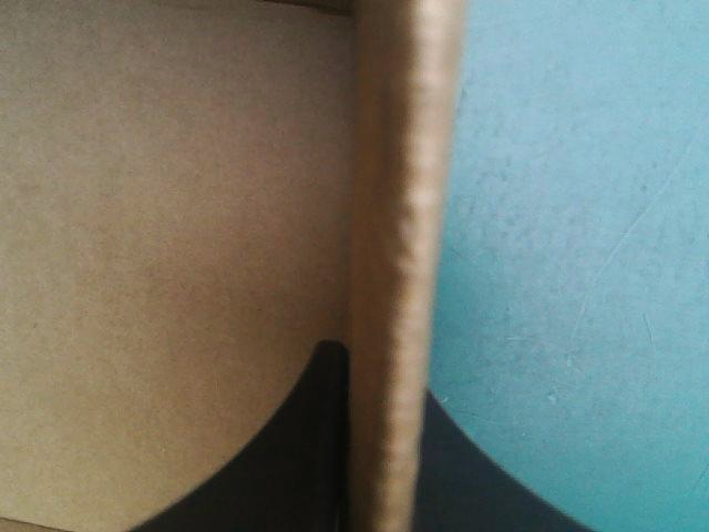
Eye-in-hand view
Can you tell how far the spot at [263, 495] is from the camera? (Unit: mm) 66 millimetres from the camera.
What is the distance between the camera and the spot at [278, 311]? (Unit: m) Roughly 0.177 metres from the viewpoint.
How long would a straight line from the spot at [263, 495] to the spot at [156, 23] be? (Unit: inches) That's roughly 5.5 inches.
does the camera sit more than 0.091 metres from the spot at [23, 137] Yes.
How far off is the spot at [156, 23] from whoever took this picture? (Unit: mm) Its depth is about 161 millimetres.
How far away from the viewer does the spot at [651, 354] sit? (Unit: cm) That's 21.9 centimetres.
